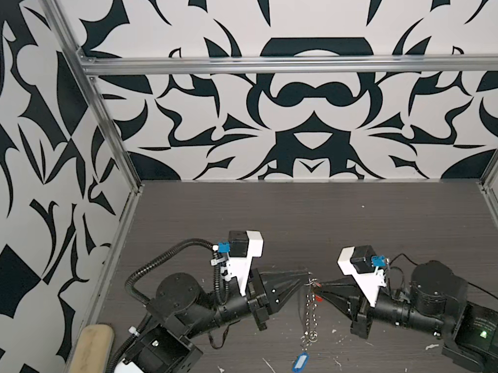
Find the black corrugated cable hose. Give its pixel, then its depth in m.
(148, 265), 0.428 m
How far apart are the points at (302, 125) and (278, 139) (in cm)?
9.1
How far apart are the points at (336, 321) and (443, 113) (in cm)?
67.2
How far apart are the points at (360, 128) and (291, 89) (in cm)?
24.4
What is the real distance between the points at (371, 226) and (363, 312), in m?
0.618
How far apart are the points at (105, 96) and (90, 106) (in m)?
0.048
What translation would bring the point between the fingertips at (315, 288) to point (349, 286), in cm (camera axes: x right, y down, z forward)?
5.1, -1.2, -4.6
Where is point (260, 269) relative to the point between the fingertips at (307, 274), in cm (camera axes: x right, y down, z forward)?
-7.4, -1.0, -1.5
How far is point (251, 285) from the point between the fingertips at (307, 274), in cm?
9.6
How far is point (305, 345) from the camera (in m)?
0.893
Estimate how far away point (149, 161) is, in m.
1.214
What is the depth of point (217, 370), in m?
0.851
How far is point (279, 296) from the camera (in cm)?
59.4
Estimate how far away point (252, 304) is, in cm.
52.8
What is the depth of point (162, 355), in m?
0.518
